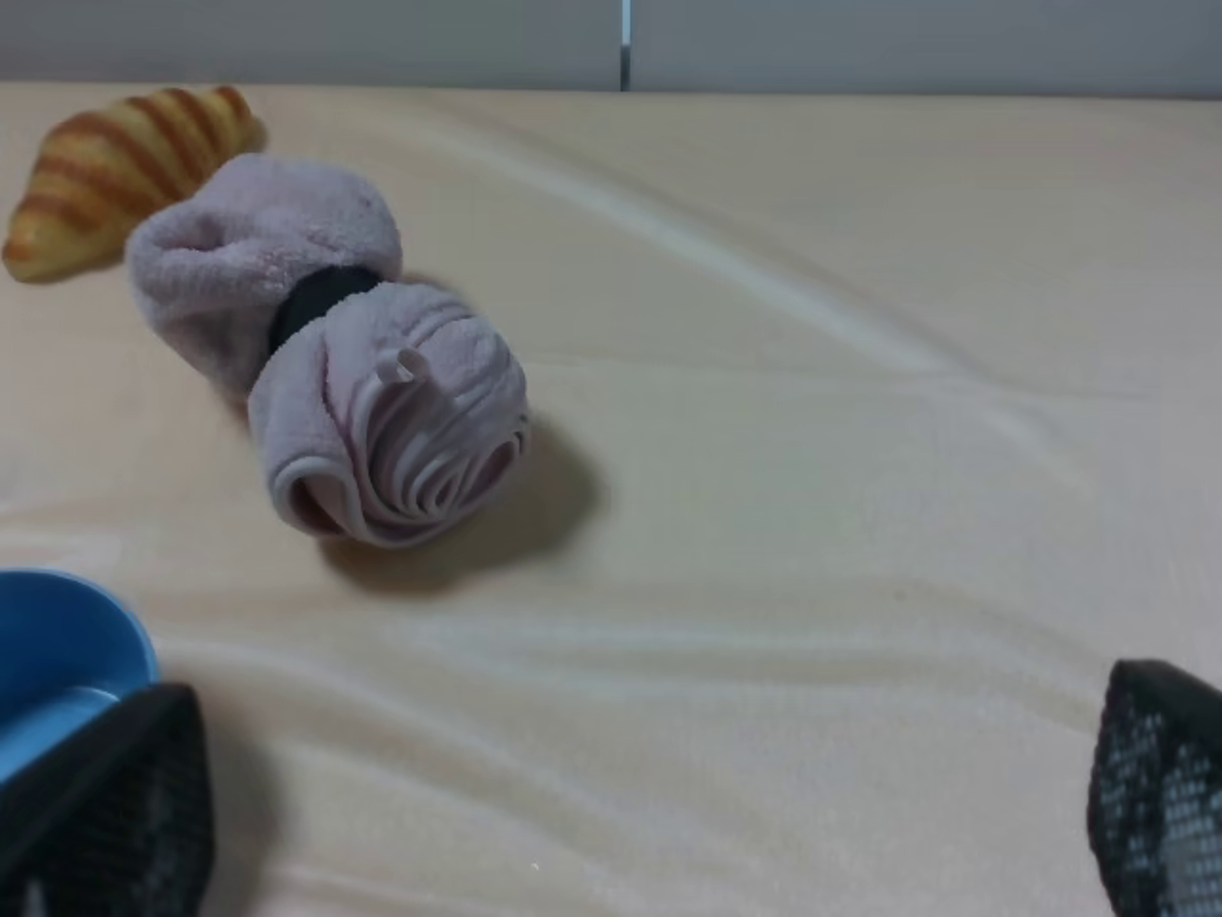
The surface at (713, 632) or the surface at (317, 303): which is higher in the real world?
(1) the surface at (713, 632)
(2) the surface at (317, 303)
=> (2) the surface at (317, 303)
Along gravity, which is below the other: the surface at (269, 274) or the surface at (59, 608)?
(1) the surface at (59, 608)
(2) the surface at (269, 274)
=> (1) the surface at (59, 608)
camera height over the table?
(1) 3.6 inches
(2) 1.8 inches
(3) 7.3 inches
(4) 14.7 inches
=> (4) 14.7 inches
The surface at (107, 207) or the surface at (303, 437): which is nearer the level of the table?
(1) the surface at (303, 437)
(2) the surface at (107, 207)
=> (2) the surface at (107, 207)
